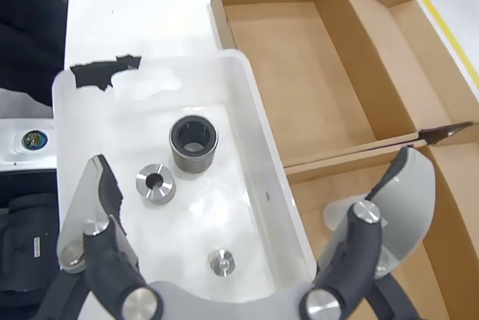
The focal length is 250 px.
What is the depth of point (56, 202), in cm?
58.0
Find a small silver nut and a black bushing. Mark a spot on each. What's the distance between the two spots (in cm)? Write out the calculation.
Small silver nut: pixel (223, 261), depth ~ 24.1 cm
Black bushing: pixel (193, 142), depth ~ 29.9 cm
Difference across the image ~ 12.4 cm
Depth difference = 29.9 - 24.1 = 5.8 cm
Distance = sqrt(difference across the image**2 + depth difference**2) = sqrt(12.4**2 + 5.8**2) = 13.7 cm
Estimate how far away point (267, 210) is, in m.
0.283
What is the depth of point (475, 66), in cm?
143.8
